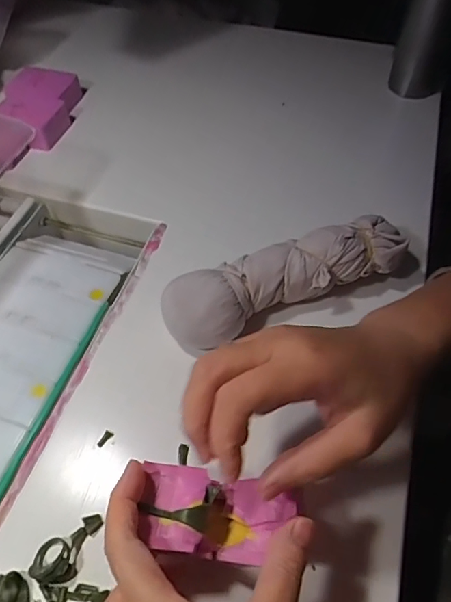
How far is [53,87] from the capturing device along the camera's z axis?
53.7cm

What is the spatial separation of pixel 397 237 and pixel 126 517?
0.29 m

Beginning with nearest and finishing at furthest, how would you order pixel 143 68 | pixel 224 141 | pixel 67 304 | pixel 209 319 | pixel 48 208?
pixel 209 319
pixel 67 304
pixel 48 208
pixel 143 68
pixel 224 141

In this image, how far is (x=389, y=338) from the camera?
0.26 metres

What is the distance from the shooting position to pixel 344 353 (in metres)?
0.23

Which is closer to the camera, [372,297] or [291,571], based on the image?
[291,571]

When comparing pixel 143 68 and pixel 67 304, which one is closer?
pixel 67 304

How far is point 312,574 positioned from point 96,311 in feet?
0.83

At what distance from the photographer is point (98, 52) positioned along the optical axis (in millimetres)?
659

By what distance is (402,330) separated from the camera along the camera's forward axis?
27.2 cm

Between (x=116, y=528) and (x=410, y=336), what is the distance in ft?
0.63

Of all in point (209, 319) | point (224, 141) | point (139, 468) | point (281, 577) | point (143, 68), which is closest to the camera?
point (281, 577)

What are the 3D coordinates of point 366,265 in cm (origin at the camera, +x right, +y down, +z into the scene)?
(11.8, -2.9, 38.4)

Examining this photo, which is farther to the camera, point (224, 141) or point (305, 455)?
point (224, 141)

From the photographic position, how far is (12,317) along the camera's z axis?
0.39 meters

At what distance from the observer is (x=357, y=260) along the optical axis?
14.89 inches

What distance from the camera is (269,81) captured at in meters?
0.66

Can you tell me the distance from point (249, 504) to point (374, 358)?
4.53 inches

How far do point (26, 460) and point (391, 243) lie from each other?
326 mm

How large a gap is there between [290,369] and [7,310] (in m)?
0.27

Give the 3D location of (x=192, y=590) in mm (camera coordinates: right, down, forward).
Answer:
(-20, 178, 283)

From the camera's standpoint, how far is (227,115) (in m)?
0.73

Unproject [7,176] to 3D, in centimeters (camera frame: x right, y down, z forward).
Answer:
(-23.7, -13.6, 50.0)
